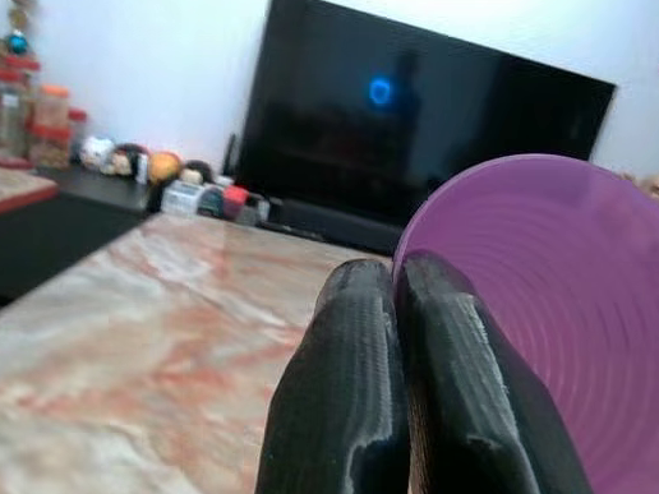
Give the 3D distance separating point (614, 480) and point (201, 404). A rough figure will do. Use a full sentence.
distance from point (614, 480) to point (201, 404) is roughly 35 centimetres
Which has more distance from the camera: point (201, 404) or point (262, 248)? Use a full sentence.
Of the two, point (262, 248) and point (201, 404), the farther is point (262, 248).
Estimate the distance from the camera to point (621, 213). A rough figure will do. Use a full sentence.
The scene depth at point (621, 213) is 12 centimetres.
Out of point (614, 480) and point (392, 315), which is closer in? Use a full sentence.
Looking at point (614, 480) and point (392, 315), the camera sits closer to point (392, 315).
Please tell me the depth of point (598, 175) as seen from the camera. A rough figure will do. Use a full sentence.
In camera coordinates, point (598, 175) has a depth of 12 centimetres.
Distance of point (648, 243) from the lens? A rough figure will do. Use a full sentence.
The range from the camera to point (648, 243) is 12 centimetres.
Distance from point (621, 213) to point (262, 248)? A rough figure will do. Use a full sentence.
Point (262, 248) and point (621, 213) are 75 centimetres apart.
